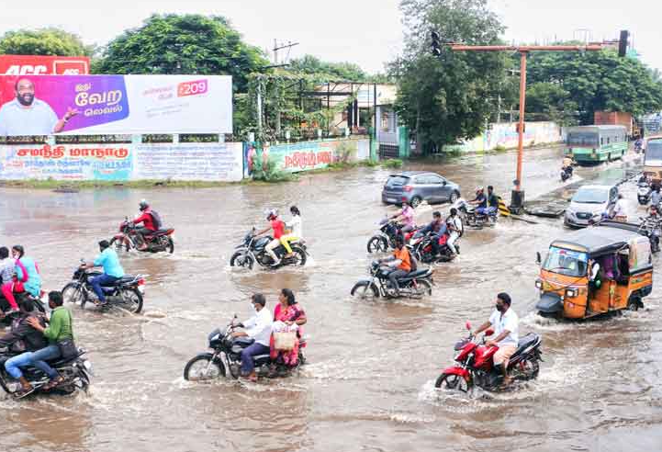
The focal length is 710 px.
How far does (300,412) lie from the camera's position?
9.15 metres

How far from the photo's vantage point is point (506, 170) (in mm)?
42033

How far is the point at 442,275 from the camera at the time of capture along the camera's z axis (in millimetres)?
17008

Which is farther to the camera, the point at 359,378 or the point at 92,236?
the point at 92,236

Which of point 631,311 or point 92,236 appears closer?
point 631,311

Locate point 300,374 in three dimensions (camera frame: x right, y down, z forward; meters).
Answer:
(-0.44, 2.15, 10.35)

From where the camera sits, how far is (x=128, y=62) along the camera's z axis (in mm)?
50682

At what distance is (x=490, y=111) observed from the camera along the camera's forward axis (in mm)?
46579

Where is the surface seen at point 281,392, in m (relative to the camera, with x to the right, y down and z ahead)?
(-0.68, 2.27, 9.72)

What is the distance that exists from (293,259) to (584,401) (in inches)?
350

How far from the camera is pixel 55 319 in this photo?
9059mm

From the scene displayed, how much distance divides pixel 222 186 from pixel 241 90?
1968 centimetres

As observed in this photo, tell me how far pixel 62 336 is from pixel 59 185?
25144 mm

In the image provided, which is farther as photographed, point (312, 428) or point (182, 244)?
point (182, 244)

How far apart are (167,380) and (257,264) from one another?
7.35 meters

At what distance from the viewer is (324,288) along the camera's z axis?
15.5 meters

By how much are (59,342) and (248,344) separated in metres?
2.47

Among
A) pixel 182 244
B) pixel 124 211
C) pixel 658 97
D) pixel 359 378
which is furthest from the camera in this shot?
pixel 658 97

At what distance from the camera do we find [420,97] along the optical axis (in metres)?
45.4

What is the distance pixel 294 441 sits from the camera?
8.35 m

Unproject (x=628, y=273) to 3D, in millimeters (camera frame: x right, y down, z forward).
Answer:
(5619, 893, 13390)

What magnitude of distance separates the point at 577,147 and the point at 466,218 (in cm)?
2257

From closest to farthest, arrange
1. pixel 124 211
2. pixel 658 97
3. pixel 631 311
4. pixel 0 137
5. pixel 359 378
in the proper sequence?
pixel 359 378 < pixel 631 311 < pixel 124 211 < pixel 0 137 < pixel 658 97
